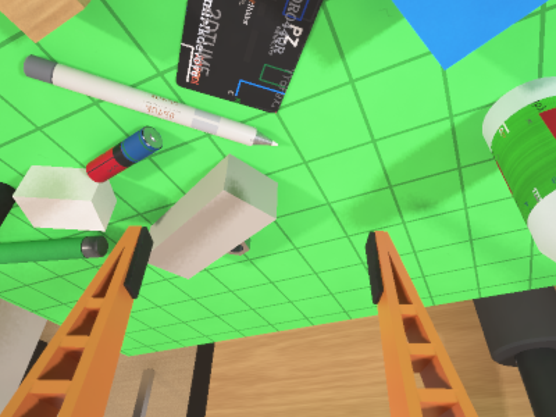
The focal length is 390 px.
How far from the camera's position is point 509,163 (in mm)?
182

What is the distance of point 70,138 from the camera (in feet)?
0.74

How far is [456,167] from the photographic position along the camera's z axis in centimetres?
23.5

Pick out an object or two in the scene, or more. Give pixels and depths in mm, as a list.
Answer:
- card (253, 11): 165 mm
- pen (142, 102): 193 mm
- battery (124, 154): 216 mm

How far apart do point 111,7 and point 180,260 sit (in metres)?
0.16

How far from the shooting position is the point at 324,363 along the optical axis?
609mm

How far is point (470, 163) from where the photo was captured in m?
0.23

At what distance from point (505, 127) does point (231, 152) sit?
0.15 meters

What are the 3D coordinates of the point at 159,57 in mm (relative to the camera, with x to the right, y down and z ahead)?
(-57, -72, 184)

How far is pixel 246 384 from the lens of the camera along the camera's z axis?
0.65 meters

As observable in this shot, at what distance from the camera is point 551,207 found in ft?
0.51

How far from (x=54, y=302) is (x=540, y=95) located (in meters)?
0.43

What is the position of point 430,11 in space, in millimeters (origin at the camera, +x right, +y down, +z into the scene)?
(47, -61, 117)

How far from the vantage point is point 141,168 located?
0.24m

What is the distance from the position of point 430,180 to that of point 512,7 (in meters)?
0.14
